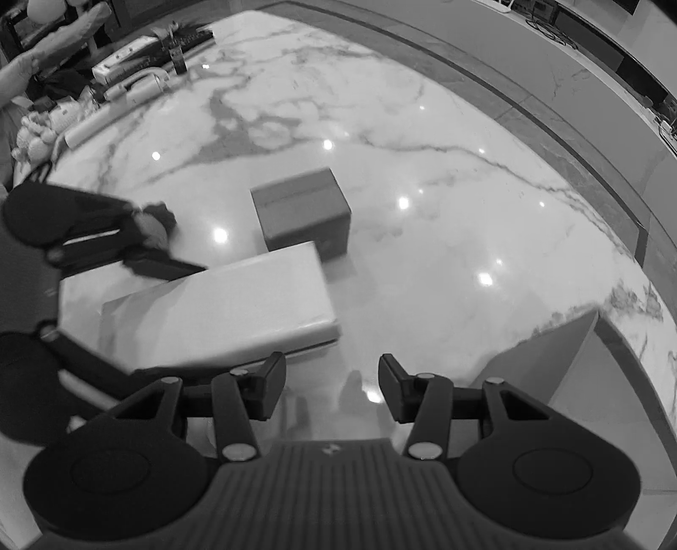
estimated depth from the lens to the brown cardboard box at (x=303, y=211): 19 cm
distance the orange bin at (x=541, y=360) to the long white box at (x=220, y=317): 17 cm
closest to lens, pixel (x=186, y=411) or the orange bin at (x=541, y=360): pixel (x=186, y=411)
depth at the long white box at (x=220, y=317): 16 cm
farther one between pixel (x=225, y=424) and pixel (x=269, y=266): pixel (x=269, y=266)
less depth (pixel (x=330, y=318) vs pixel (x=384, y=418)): pixel (x=330, y=318)
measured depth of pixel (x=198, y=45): 37 cm
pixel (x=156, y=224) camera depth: 22 cm
